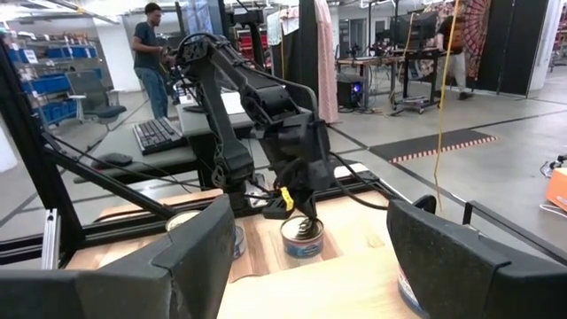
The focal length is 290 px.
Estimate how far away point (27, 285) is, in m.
0.035
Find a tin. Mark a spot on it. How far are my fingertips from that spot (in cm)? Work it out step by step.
Where the fingertips would meet: at (315, 209), depth ≈ 10.9 cm
Tin: at (302, 234), depth ≈ 55.8 cm
Forward = object depth − fingertip depth = 55.8 − 10.9 = 44.9 cm
Right of the fingertips ≈ 1.9 cm
Down from the fingertips ≈ 12.5 cm
Straight-line distance = √(forward² + right² + down²) = √(44.9² + 1.9² + 12.5²) = 46.6 cm
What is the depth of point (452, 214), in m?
2.049
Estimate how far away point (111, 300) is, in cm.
4.5
